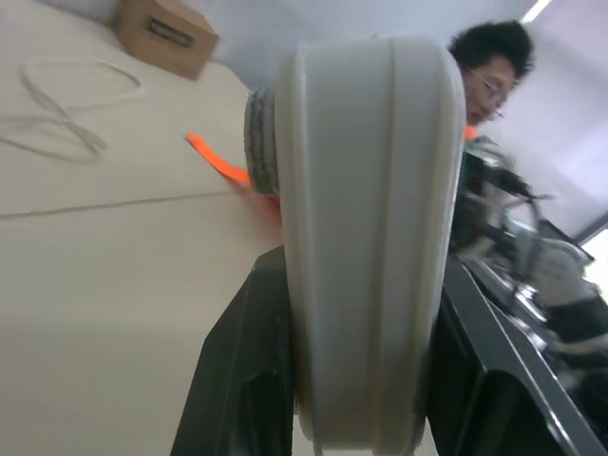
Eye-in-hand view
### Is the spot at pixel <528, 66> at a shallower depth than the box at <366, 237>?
No.

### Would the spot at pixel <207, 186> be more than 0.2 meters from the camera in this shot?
Yes.

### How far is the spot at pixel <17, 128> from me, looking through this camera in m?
The camera is 0.299 meters from the spot at pixel <17, 128>.

